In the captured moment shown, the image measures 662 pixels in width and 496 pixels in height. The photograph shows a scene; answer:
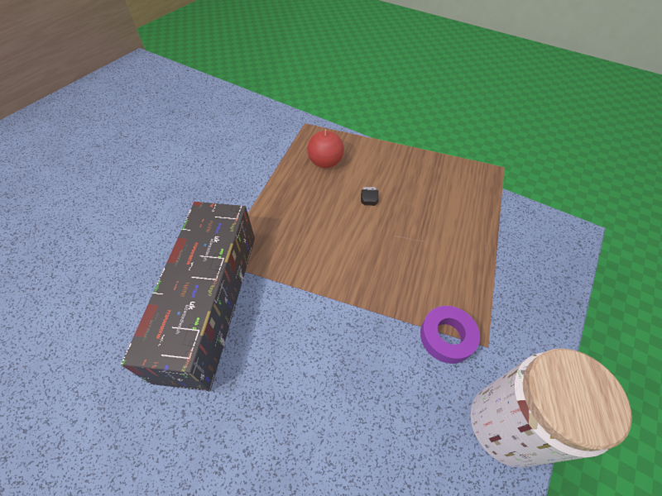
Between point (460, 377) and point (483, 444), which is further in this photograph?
point (460, 377)

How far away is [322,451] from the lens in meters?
0.35

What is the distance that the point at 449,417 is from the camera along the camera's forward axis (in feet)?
1.22

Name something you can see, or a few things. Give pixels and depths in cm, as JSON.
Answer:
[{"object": "jar", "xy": [551, 411], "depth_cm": 25.4}, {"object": "box", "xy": [194, 300], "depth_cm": 37.0}, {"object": "plug", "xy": [369, 196], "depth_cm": 53.6}]

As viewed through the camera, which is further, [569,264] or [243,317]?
[569,264]

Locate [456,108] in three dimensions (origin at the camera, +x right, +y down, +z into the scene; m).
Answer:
(0.709, -0.789, 2.004)

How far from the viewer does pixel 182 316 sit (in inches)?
14.15

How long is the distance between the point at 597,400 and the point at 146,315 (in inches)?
15.64

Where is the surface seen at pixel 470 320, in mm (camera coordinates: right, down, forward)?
(163, 85, 415)

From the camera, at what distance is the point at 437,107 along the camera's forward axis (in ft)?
6.58

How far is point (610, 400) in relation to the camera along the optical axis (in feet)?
0.85

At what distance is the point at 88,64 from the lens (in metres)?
0.74

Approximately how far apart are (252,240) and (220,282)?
0.12m

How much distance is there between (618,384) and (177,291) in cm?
39.8

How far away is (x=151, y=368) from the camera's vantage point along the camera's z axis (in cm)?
33.0

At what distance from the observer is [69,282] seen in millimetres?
463

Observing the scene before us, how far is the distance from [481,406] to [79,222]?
57.8cm

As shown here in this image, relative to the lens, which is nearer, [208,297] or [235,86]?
[208,297]
